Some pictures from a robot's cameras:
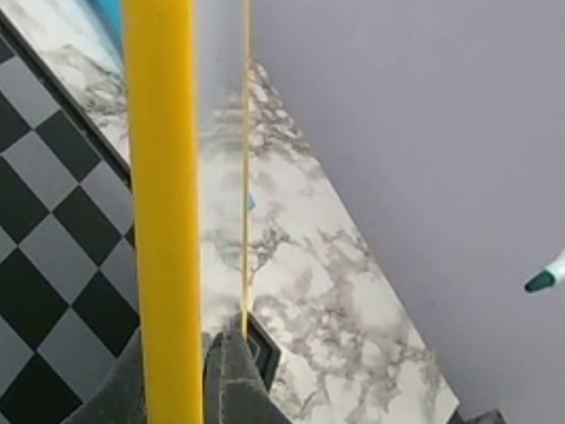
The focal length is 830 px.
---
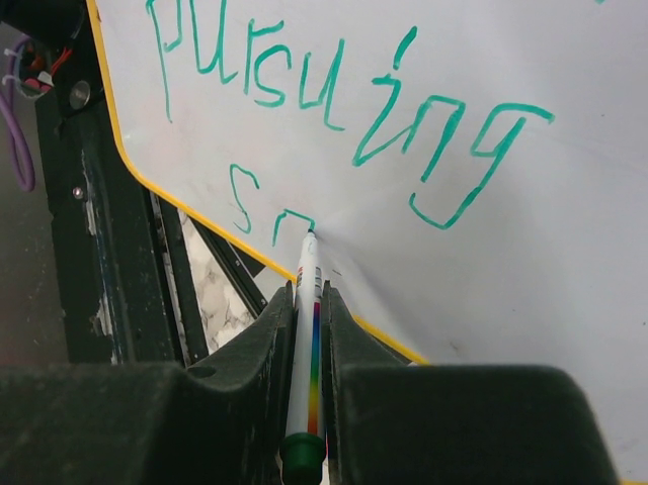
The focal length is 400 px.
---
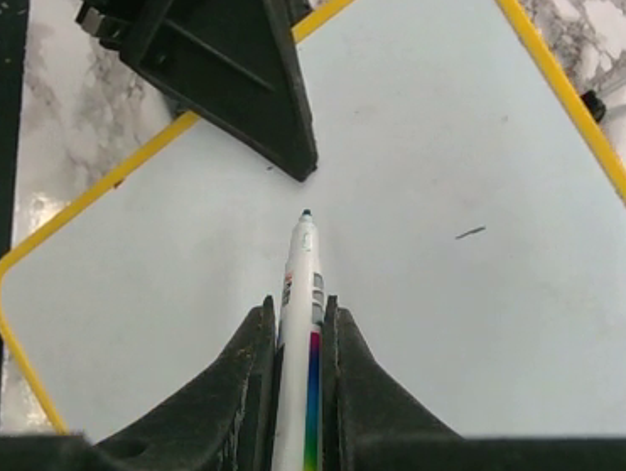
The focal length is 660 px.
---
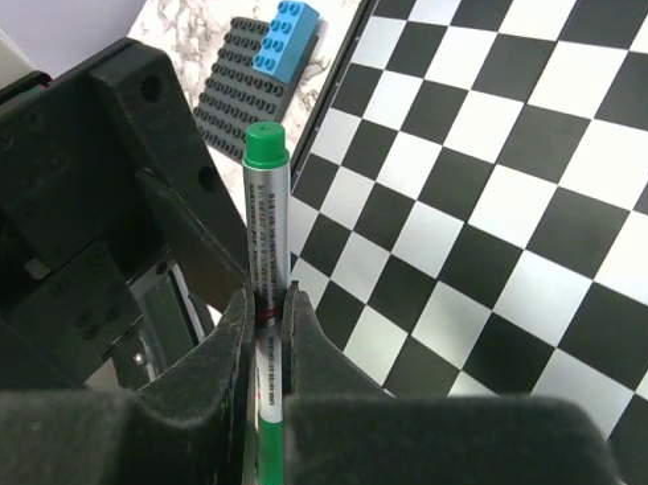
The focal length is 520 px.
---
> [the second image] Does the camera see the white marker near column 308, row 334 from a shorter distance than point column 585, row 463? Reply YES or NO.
NO
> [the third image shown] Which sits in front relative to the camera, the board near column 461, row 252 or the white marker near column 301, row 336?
the white marker
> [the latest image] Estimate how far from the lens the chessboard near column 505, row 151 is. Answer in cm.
28.4 centimeters
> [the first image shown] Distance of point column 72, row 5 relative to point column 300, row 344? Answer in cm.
27.9 centimeters
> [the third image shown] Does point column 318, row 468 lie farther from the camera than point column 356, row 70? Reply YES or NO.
NO
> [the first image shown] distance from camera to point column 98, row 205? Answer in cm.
41.8 centimeters
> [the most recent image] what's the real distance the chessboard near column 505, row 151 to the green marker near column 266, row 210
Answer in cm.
20.0 centimeters
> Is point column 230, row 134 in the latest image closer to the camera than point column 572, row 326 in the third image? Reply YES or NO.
NO
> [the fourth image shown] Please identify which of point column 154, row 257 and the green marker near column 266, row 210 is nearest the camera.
the green marker near column 266, row 210
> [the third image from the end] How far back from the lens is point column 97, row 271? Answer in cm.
37.1 centimeters
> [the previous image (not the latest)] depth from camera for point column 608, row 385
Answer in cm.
21.6 centimeters
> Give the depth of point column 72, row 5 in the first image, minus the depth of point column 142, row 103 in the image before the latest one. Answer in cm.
9.9 centimeters
